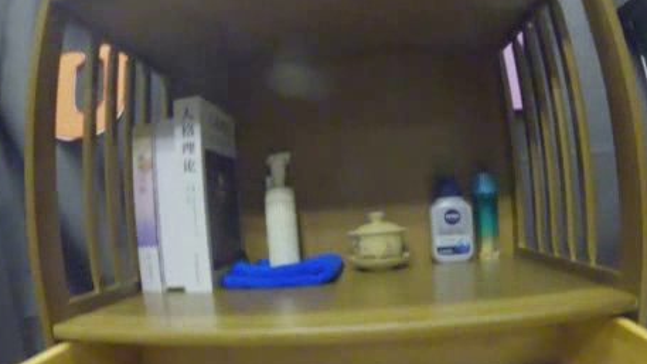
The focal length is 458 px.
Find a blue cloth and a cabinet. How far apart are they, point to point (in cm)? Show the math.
Blue cloth: pixel (283, 272), depth ≈ 55.5 cm
Cabinet: pixel (331, 140), depth ≈ 66.6 cm
Offset across the image ≈ 21.9 cm
Depth offset = 66.6 − 55.5 = 11.1 cm
Straight-line distance = √(offset across the image² + depth offset²) = √(21.9² + 11.1²) = 24.6 cm
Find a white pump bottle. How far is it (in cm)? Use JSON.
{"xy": [281, 209], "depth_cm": 63.0}
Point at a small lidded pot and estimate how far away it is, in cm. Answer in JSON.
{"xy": [380, 241], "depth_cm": 60.0}
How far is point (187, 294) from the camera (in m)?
0.524
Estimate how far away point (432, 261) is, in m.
0.656
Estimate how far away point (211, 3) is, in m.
0.463
